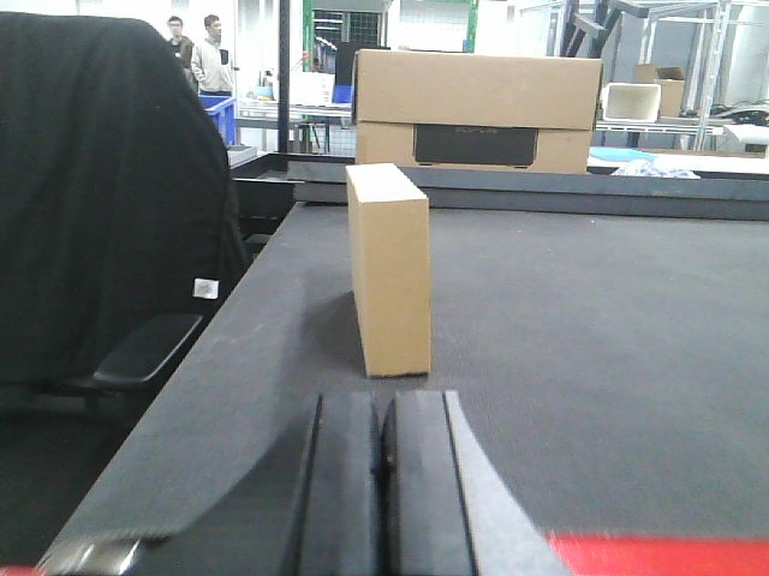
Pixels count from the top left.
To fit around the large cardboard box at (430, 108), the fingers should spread 0.200m.
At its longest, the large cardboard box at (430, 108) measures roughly 0.438m.
